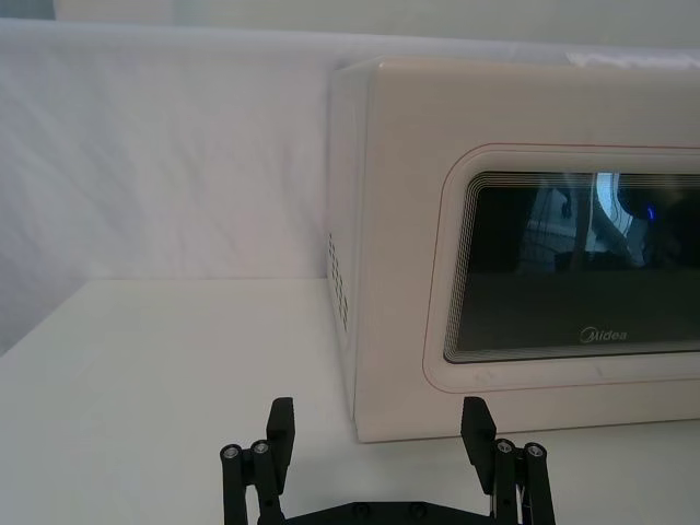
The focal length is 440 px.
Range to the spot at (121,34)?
448 millimetres
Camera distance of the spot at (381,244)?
236 millimetres
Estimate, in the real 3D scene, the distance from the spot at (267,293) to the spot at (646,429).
398 millimetres
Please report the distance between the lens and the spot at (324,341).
444 millimetres
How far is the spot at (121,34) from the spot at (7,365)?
343 millimetres
